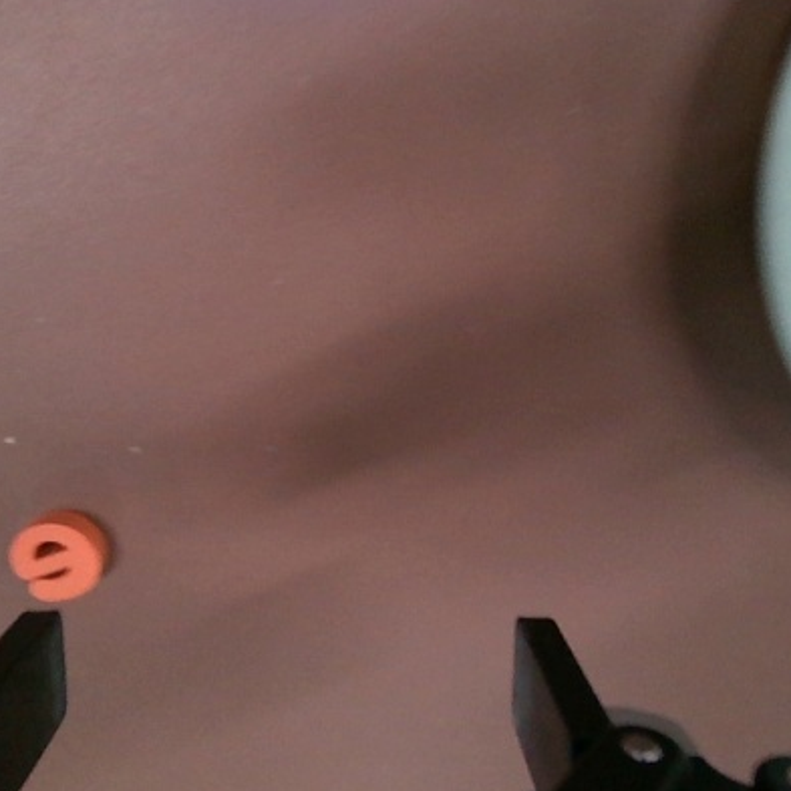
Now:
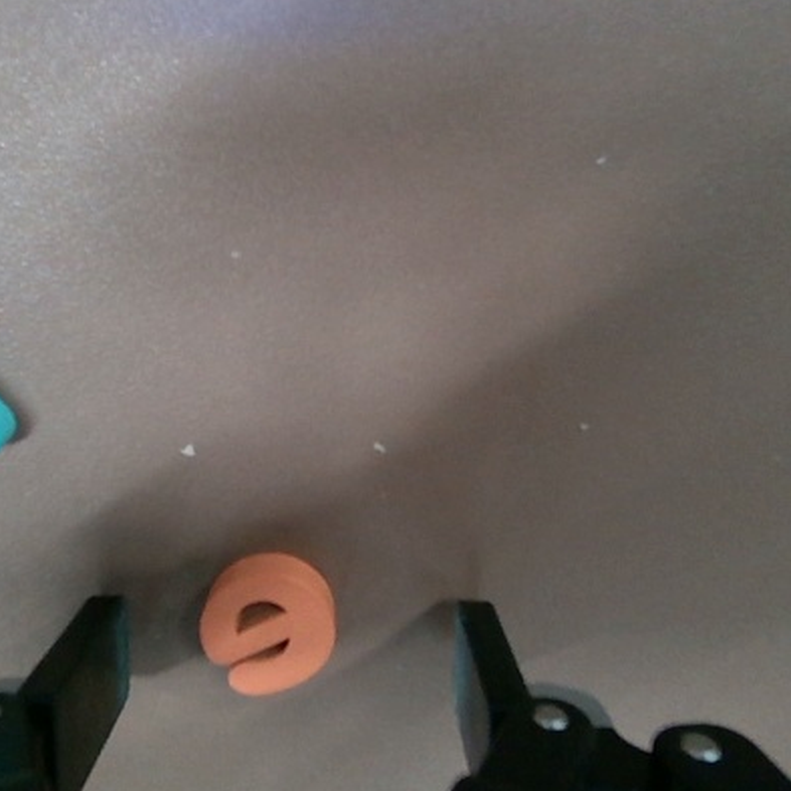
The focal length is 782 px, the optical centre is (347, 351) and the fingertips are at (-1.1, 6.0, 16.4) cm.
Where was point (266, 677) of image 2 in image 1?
[56, 590]
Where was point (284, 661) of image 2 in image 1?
[67, 580]
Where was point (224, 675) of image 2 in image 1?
[27, 586]
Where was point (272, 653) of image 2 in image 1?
[59, 575]
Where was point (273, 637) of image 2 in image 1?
[59, 565]
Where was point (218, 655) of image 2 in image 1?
[22, 573]
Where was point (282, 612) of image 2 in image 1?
[65, 550]
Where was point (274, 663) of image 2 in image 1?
[61, 581]
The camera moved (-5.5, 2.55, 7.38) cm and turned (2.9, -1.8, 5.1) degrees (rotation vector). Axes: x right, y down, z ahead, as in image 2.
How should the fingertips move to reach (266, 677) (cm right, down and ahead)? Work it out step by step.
In image 1: (56, 590)
Lens distortion: small
Corrected for the turn = (56, 590) rotated by (-2.9, 1.8, -5.1) degrees = (103, 655)
Shift in x = 103 - 266 = -163 px
Pixels from centre = 103 - 347 = -244 px
Depth = (focal length × move right - pixels from centre × move ahead) / shift = (782 × (-5.5) - (-244) × 7.38) / (-163) = (-4301 - (-1800.72)) / (-163) = -2500.28 / (-163) = 15.3 cm
Right of the camera = (x - centre x) × depth / focal length = (266 - 347) × 15.3 / 782 = -1.6 cm
Down from the camera = (y - centre y) × depth / focal length = (677 - 351) × 15.3 / 782 = 6.4 cm
From the fingertips = (right, down, depth) - fingertips = (-1.6, 6.4, 15.3) - (-1.1, 6.0, 16.4) = (-0.5, 0.4, -1.1) cm
Between the fingers? yes
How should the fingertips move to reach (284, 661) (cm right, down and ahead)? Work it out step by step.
In image 1: (67, 580)
Lens distortion: small
Corrected for the turn = (67, 580) rotated by (-2.9, 1.8, -5.1) degrees = (113, 644)
Shift in x = 113 - 284 = -171 px
Pixels from centre = 113 - 347 = -234 px
Depth = (focal length × move right - pixels from centre × move ahead) / shift = (782 × (-5.5) - (-234) × 7.38) / (-171) = (-4301 - (-1726.92)) / (-171) = -2574.08 / (-171) = 15.1 cm
Right of the camera = (x - centre x) × depth / focal length = (284 - 347) × 15.1 / 782 = -1.2 cm
Down from the camera = (y - centre y) × depth / focal length = (661 - 351) × 15.1 / 782 = 6.0 cm
From the fingertips = (right, down, depth) - fingertips = (-1.2, 6.0, 15.1) - (-1.1, 6.0, 16.4) = (-0.1, 0.0, -1.3) cm
Between the fingers? yes
